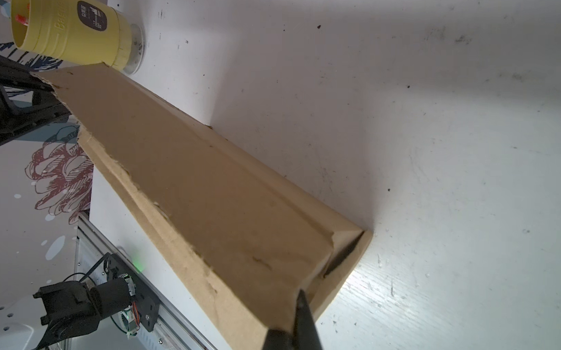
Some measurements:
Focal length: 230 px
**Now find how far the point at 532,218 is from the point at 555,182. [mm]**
about 30mm

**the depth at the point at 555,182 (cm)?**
about 16.6cm

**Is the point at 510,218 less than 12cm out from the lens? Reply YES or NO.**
NO

